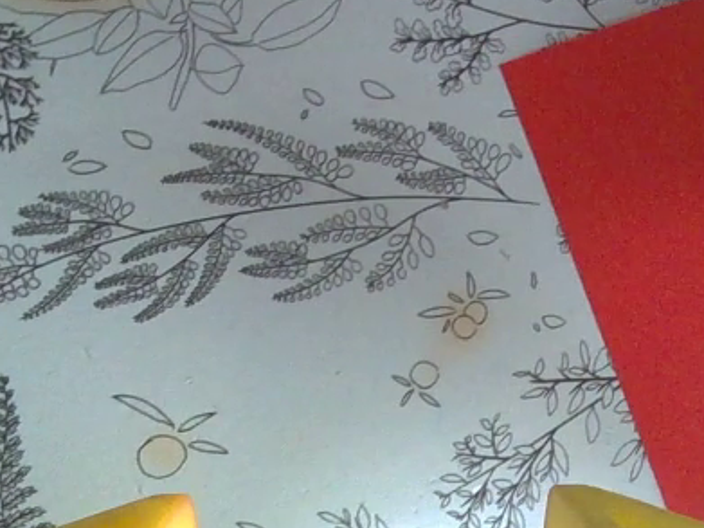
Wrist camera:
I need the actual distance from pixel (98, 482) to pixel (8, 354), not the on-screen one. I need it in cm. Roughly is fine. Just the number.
3
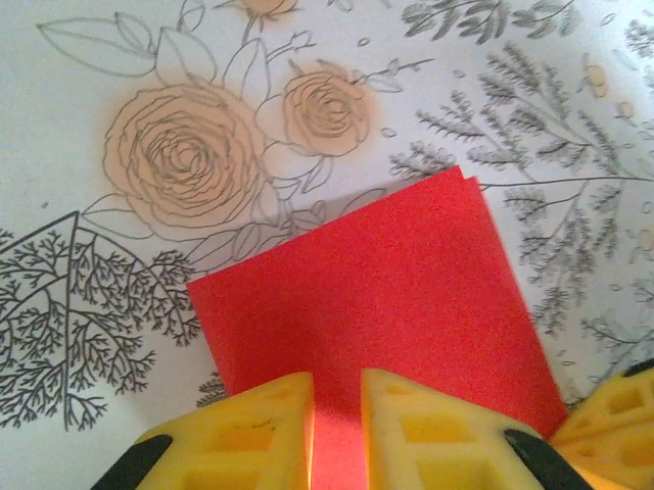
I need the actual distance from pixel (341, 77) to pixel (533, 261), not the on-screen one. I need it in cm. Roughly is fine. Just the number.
9
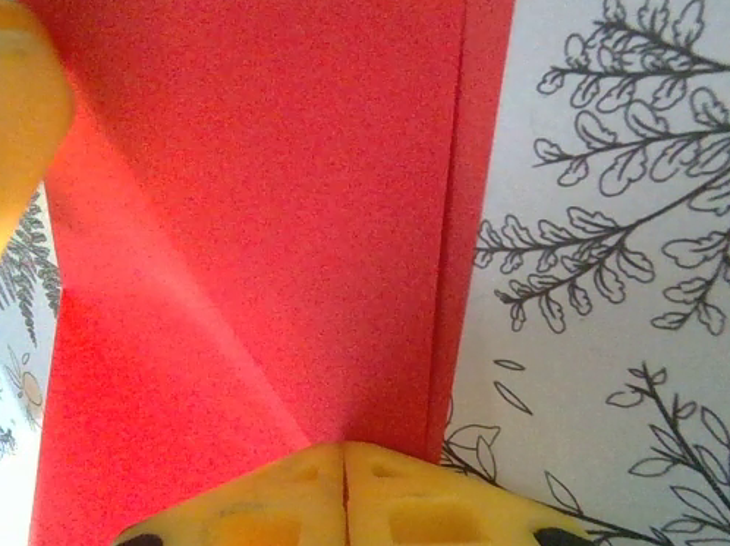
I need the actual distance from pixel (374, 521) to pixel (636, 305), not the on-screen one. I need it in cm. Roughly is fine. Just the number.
4
